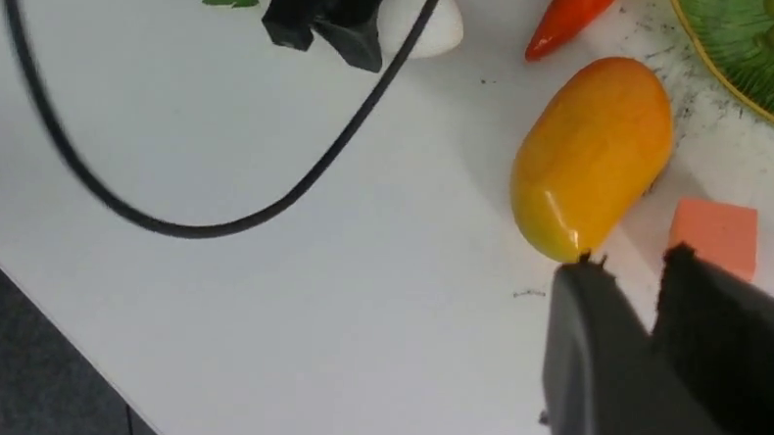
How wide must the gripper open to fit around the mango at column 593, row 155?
approximately 6.4 centimetres
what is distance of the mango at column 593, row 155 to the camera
approximately 44.7 centimetres
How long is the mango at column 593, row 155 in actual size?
approximately 11.1 centimetres
